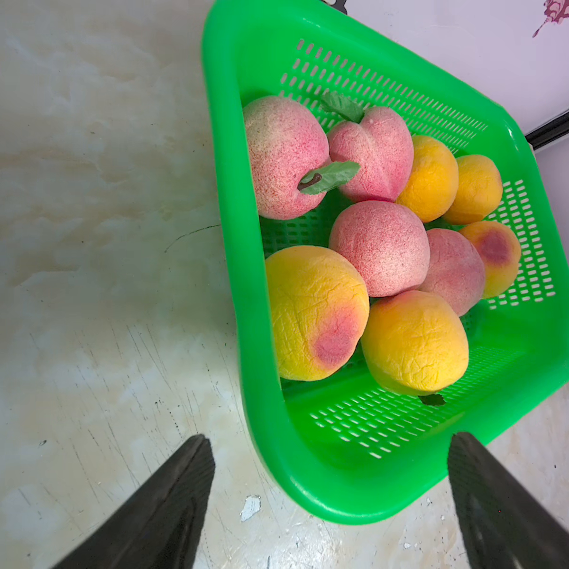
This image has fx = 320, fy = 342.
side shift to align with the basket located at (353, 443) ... Right by 1.5 cm
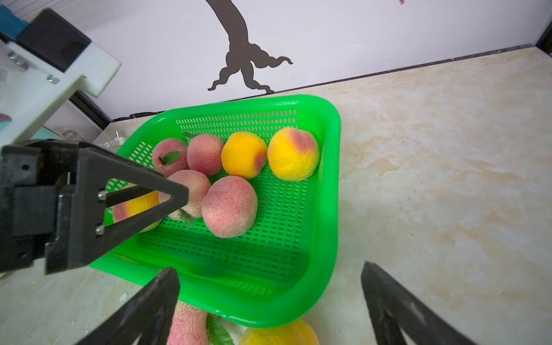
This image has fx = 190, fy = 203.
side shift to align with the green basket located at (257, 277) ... Left by 1.7 cm
